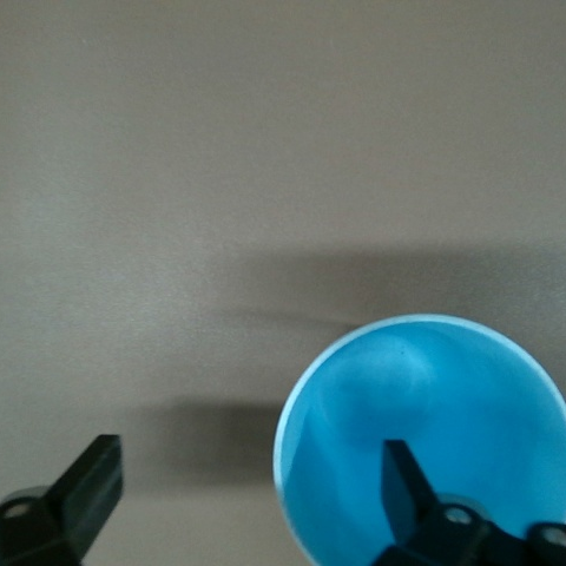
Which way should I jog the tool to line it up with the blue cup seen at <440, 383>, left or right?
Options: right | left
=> right
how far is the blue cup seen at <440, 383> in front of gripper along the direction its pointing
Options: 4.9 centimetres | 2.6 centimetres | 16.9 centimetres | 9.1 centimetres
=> 2.6 centimetres
